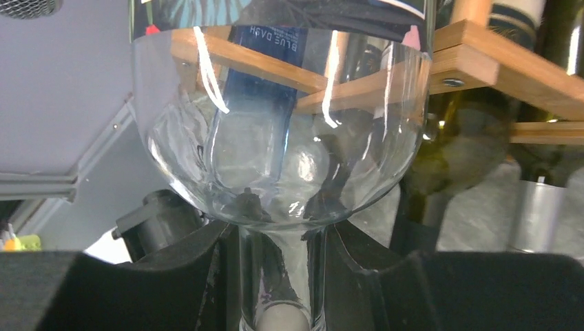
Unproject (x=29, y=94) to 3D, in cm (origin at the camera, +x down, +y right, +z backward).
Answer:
(-9.7, -37.5, -41.4)

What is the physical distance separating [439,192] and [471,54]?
0.297 feet

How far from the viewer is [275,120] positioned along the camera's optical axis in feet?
0.225

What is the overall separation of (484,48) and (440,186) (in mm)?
86

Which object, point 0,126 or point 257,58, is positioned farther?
point 0,126

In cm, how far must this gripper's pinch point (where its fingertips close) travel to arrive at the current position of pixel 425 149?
8.7

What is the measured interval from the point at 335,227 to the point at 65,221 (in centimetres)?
65.9

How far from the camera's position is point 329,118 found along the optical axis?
0.224 ft

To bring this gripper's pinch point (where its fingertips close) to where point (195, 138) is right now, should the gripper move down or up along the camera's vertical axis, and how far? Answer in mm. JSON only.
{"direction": "up", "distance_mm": 25}

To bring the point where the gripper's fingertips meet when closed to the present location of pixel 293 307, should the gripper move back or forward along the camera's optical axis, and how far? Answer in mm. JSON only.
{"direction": "back", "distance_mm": 44}

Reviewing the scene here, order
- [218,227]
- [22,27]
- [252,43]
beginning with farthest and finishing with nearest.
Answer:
[22,27], [218,227], [252,43]

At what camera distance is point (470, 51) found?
106mm

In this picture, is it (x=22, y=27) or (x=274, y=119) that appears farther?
(x=22, y=27)

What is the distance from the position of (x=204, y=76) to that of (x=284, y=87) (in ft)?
0.062

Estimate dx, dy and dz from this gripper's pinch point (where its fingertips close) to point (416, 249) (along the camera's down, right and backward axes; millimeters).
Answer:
(32, 77, -30)

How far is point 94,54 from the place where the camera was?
424 millimetres

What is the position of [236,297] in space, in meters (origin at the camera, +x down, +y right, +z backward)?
(0.047, -0.021, -0.104)

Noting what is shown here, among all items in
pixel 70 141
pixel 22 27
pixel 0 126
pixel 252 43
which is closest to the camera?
pixel 252 43

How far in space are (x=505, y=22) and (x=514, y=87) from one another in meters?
0.051

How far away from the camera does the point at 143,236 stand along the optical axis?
0.290 meters

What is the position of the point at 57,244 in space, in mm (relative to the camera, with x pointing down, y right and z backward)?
(155, -465, -572)

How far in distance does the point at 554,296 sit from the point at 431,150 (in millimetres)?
150

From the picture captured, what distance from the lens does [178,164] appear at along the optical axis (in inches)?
3.04

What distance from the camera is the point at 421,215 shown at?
0.178 meters

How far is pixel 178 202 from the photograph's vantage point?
1.003 ft

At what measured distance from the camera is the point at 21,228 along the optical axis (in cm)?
61.8

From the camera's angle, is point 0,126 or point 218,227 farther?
point 0,126
